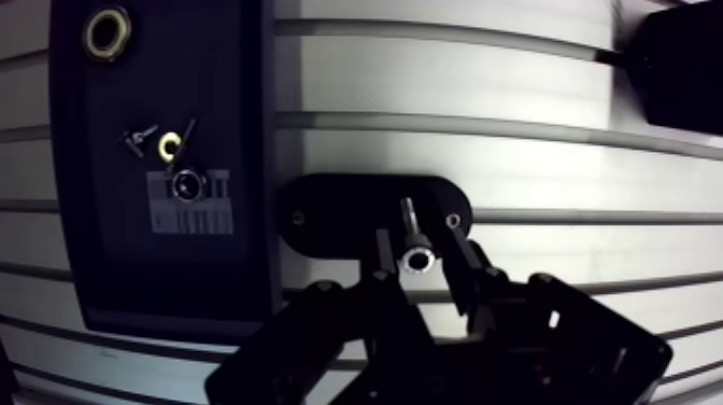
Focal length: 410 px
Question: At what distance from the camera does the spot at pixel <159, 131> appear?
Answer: 20.8cm

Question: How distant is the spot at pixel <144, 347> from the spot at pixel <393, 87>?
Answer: 23.4cm

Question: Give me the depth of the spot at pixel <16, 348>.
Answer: 25.7cm

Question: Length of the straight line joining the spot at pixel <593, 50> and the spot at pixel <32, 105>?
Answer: 36.0cm

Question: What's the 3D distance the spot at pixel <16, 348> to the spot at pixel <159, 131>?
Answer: 25.1cm

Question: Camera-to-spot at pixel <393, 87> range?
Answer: 20.9cm

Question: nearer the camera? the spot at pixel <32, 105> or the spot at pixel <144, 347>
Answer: the spot at pixel <32, 105>

